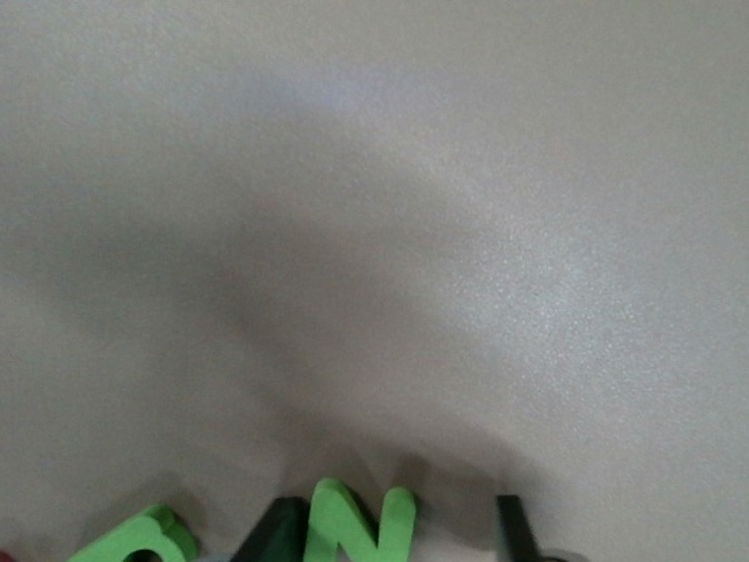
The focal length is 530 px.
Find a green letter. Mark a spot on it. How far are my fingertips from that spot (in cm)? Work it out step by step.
Where the fingertips would meet: pixel (398, 519), depth ≈ 16.4 cm
Green letter: pixel (338, 523), depth ≈ 14.5 cm
Forward = object depth - fingertip depth = 14.5 - 16.4 = -1.9 cm
Right of the fingertips ≈ -1.5 cm
Down from the fingertips ≈ -0.6 cm
Straight-line distance = √(forward² + right² + down²) = √((-1.9)² + (-1.5)² + (-0.6)²) = 2.5 cm
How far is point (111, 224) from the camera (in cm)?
13.7
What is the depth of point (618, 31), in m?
0.14
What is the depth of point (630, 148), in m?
0.14
